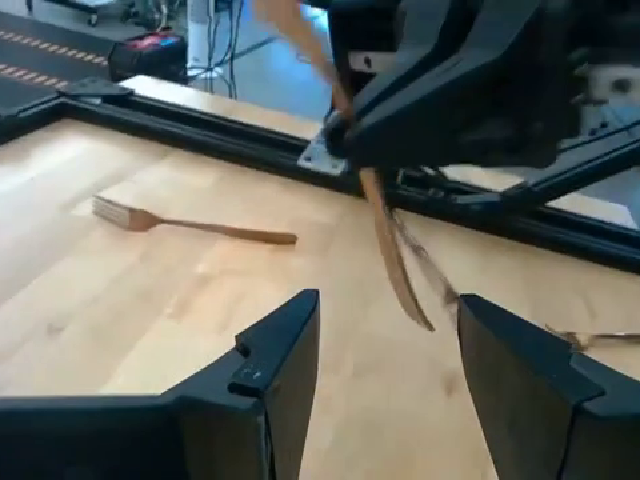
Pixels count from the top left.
The depth at pixel (494, 128) is 156 millimetres.
As far as I can tell, pixel (102, 40) is 3388 millimetres from the camera.
As the crow flies, pixel (59, 426) to pixel (54, 138) is 543 millimetres.
Checking pixel (54, 138) against pixel (83, 216), the farther from the camera turns out to be pixel (54, 138).
Comparing how far pixel (347, 319) and pixel (330, 226) are from the camera, the nearer is pixel (347, 319).
The z-distance from the camera to pixel (59, 426) is 36 millimetres.
